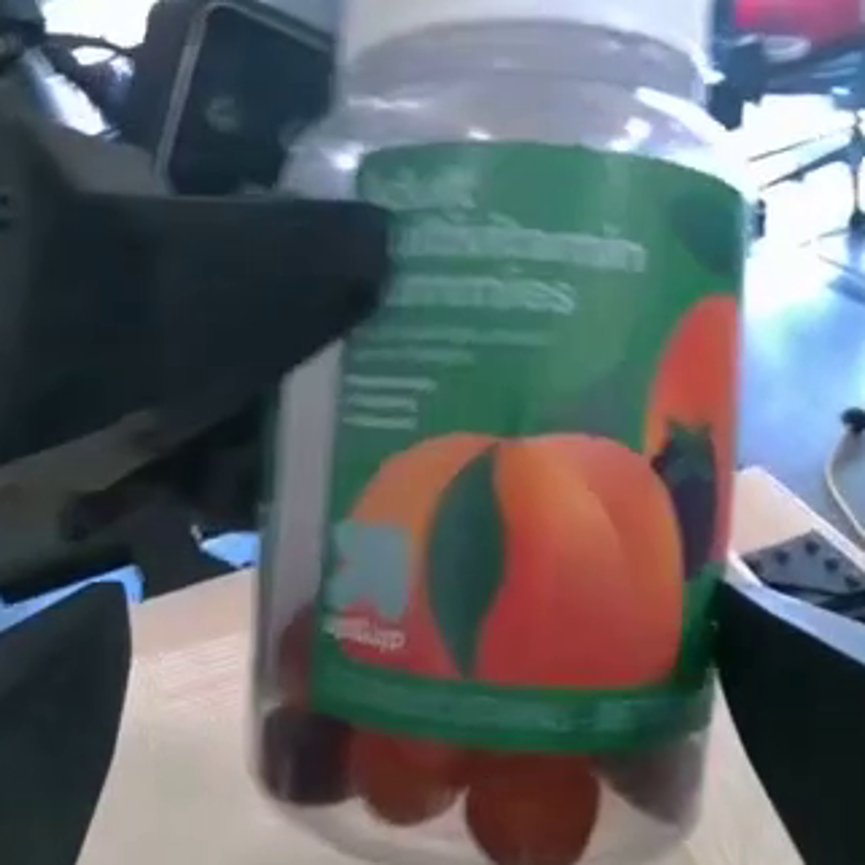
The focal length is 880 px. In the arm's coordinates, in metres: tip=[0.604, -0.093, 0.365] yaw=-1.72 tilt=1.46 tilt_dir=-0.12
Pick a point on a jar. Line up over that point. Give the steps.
Jar: pixel (513, 437)
Going straight down, the gripper lands at: (437, 615)
Offset right in the picture: about 0.015 m
Offset up in the picture: about -0.006 m, ignoring height (the point only appears above the landing spot because of the viewpoint)
Picture right, in the arm's axes = (cos(yaw), sin(yaw)) = (cos(-1.72), sin(-1.72)) = (-0.149, -0.989)
Picture up, in the arm's axes = (-sin(yaw), cos(yaw)) = (0.989, -0.149)
Move = offset right * picture right + offset up * picture up = 0.015 * (-0.149, -0.989) + (-0.006) * (0.989, -0.149) = (-0.008, -0.014) m
Goal = tip + move = (0.604, -0.093) + (-0.008, -0.014) = (0.596, -0.107) m
Distance to move = sqrt((-0.008)^2 + (-0.014)^2) = 0.016 m
Lined up to begin with (within 0.02 m)? 0.016 < 0.02, so yes
